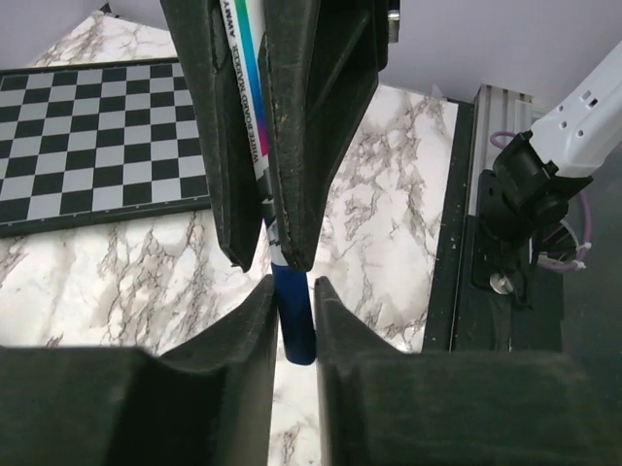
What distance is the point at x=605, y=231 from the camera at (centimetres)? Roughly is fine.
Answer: About 53 centimetres from the camera.
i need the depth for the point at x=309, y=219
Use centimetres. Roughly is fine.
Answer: I'd estimate 10 centimetres.
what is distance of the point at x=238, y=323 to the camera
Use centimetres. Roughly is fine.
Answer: Close to 10 centimetres.
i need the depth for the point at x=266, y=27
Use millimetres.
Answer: That's 83 millimetres.
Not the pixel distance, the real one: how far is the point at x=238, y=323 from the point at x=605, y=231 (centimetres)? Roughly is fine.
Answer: Roughly 61 centimetres.
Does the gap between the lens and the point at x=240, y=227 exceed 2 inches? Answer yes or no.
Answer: yes
